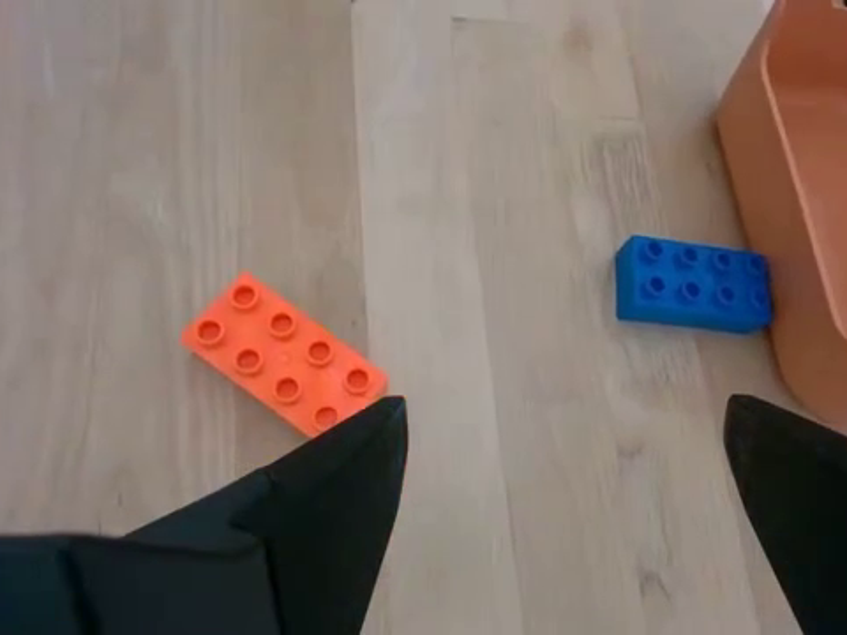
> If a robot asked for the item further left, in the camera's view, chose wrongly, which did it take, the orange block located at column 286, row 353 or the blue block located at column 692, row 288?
the blue block
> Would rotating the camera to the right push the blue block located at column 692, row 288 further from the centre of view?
no
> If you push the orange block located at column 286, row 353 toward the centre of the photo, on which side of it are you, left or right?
left
